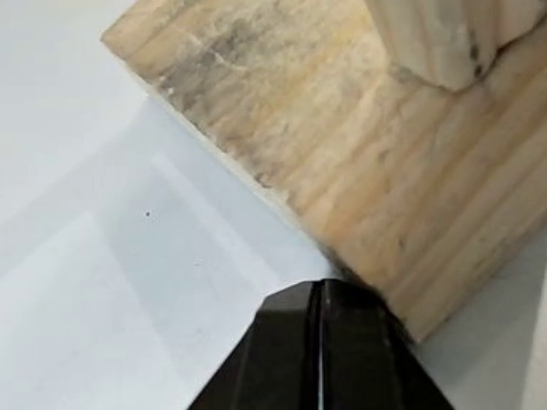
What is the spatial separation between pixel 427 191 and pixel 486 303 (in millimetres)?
27

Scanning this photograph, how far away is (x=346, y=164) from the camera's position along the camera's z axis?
88mm

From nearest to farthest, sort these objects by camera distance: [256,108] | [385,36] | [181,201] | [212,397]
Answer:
[212,397] < [385,36] < [256,108] < [181,201]

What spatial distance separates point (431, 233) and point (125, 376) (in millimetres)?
91

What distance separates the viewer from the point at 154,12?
0.518 ft

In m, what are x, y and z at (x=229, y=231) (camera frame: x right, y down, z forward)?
(-0.013, 0.008, 0.129)

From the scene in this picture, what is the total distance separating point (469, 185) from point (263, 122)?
51 millimetres

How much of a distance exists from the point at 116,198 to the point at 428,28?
12.2cm

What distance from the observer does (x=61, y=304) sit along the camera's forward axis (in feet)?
0.473

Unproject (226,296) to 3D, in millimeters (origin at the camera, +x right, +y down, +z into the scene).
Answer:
(-13, 25, 116)

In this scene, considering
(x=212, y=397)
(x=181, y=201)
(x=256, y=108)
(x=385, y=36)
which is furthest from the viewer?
(x=181, y=201)

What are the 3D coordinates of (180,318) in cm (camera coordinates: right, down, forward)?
(-2.6, 3.2, 11.9)

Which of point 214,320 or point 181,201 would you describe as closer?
point 214,320

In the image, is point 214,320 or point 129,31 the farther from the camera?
point 129,31

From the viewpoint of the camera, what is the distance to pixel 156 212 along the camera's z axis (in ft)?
0.486

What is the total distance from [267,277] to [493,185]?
6.1cm

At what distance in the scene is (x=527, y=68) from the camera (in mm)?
81

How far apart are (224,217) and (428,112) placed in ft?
0.230

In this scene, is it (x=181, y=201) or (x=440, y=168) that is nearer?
(x=440, y=168)

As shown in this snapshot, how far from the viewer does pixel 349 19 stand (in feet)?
0.361

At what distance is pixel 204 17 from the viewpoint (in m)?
0.142

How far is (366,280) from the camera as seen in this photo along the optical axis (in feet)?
0.246

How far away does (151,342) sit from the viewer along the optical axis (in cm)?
11.9
